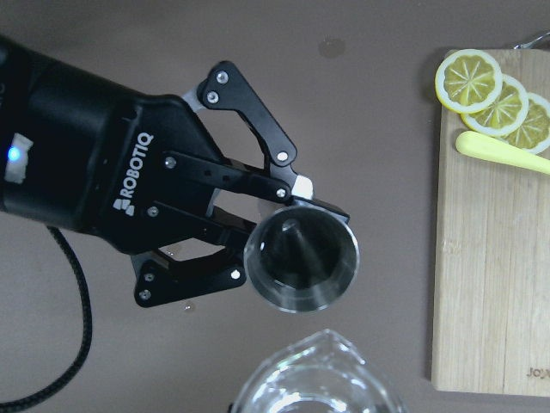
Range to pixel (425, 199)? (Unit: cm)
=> ~39.4cm
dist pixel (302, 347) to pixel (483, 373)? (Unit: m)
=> ~0.176m
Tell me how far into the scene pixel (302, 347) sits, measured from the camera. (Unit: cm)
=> ~40.8cm
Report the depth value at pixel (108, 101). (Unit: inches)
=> ~6.9in
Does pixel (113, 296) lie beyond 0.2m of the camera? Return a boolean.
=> true
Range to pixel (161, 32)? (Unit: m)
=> ~0.408m
